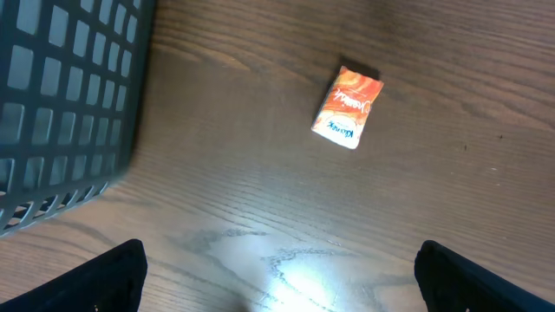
Query: Can I get the width of the packet? I need it in centimetres.
Result: 4.6 centimetres
Query: The packet — real length? I need it in centimetres.
Result: 7.3 centimetres
Query: Depth to the packet, please. I need it in centimetres.
Result: 28.8 centimetres
